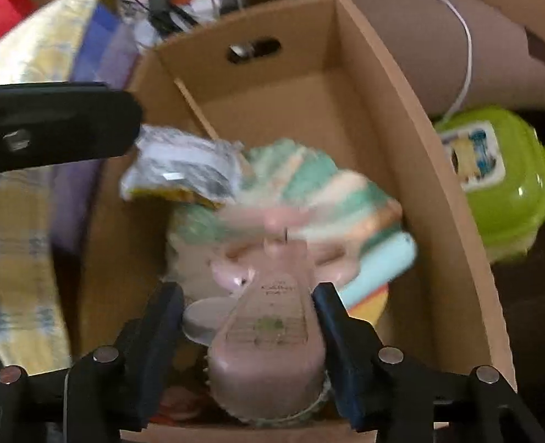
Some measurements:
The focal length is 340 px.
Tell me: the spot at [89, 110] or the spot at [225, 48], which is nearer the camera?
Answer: The spot at [89, 110]
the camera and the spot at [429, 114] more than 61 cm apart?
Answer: No
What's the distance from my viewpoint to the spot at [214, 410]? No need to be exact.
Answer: 20 cm
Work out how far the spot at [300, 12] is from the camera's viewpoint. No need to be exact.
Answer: 32 cm
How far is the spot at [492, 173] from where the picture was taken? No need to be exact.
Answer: 36 cm
